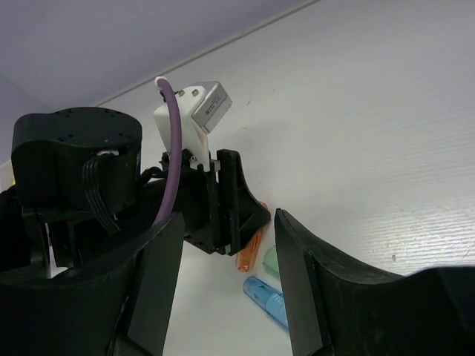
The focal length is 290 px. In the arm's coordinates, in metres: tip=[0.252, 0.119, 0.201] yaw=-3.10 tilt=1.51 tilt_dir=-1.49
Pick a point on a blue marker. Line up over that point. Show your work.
Blue marker: at (266, 296)
Going straight down, the gripper lands at: (331, 296)
Error right in the picture ≈ -0.060 m
Error up in the picture ≈ 0.005 m
Picture right, in the arm's axes = (cos(yaw), sin(yaw)) = (cos(-3.10), sin(-3.10)) = (-0.999, -0.042)
Picture up, in the arm's axes = (-sin(yaw), cos(yaw)) = (0.042, -0.999)
Move = error right × picture right + error up × picture up = -0.060 × (-0.999, -0.042) + 0.005 × (0.042, -0.999) = (0.060, -0.002) m
Goal = tip + move = (0.252, 0.119) + (0.060, -0.002) = (0.312, 0.117) m
Distance to move = √(0.060² + (-0.002)²) = 0.060 m
Lined up before the move (within 0.02 m)? 0.060 ≥ 0.02, so no
